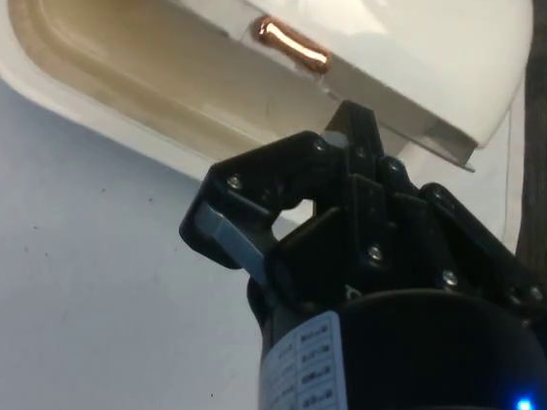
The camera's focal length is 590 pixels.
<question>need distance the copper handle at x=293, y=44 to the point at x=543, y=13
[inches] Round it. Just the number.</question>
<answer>51</answer>
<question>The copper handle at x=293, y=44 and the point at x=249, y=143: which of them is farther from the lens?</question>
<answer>point at x=249, y=143</answer>
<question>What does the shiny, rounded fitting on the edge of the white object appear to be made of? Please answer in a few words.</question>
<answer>Copper-coloured metal</answer>
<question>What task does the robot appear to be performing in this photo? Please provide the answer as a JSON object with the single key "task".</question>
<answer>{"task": "opening or closing a white container"}</answer>
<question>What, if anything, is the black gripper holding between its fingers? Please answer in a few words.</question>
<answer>Nothing visible</answer>
